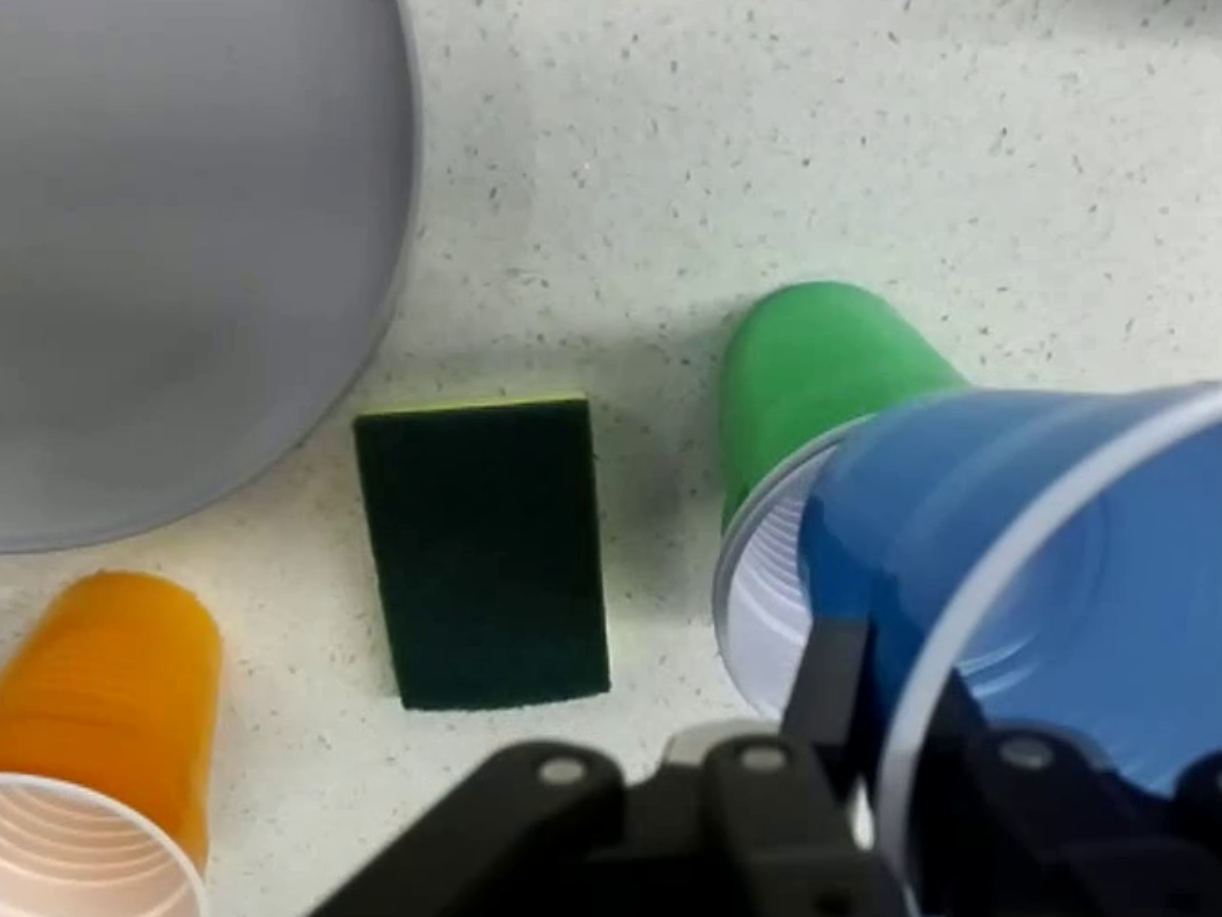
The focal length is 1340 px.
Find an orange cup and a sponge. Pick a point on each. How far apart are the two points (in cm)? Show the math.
Orange cup: at (22, 870), depth ~ 39.7 cm
Sponge: at (477, 474), depth ~ 40.3 cm
Offset across the image ~ 17.9 cm
Depth offset = 40.3 - 39.7 = 0.6 cm
Total distance = sqrt(offset across the image**2 + depth offset**2) = sqrt(17.9**2 + 0.6**2) = 17.9 cm
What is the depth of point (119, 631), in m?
0.409
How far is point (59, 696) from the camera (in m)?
0.375
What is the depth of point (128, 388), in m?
0.396
